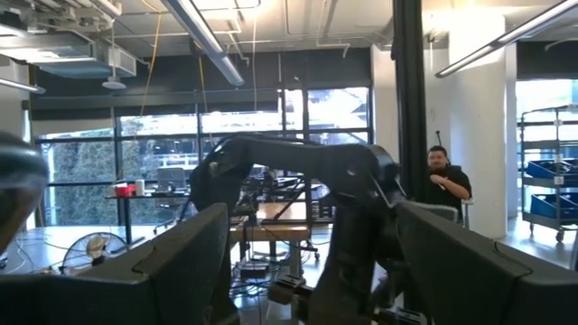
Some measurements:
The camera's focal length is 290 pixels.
Prompt: Give the depth of the spot at (199, 27) relative to the camera.
1. 2.33 metres 2. 0.73 metres 3. 1.58 metres 4. 1.07 metres
Response: 1. 2.33 metres

Prompt: Give the depth of the spot at (270, 51) relative to the camera.
1. 17.38 metres 2. 34.55 metres 3. 8.74 metres 4. 4.40 metres
Response: 4. 4.40 metres

Prompt: Give the depth of the spot at (197, 41) relative to the camera.
1. 1.45 metres 2. 2.59 metres
Response: 2. 2.59 metres

Prompt: Give the depth of the spot at (477, 162) relative to the camera.
1. 6.95 metres 2. 3.79 metres 3. 2.07 metres 4. 1.13 metres
Response: 2. 3.79 metres

